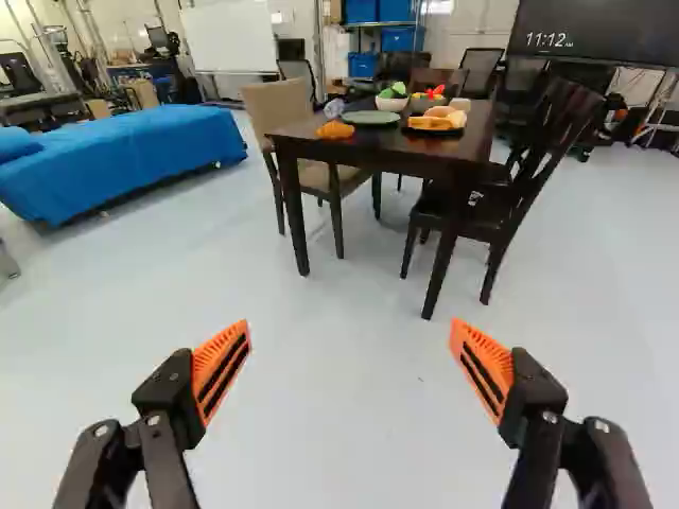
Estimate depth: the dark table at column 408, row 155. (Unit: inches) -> 29.9 in
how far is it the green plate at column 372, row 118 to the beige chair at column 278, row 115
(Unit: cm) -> 60.9 cm
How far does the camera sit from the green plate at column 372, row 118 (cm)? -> 106.8 cm
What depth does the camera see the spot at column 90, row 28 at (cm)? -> 513.7 cm
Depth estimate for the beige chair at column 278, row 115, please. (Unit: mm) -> 1380 mm
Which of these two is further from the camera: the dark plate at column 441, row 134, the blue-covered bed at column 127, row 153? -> the blue-covered bed
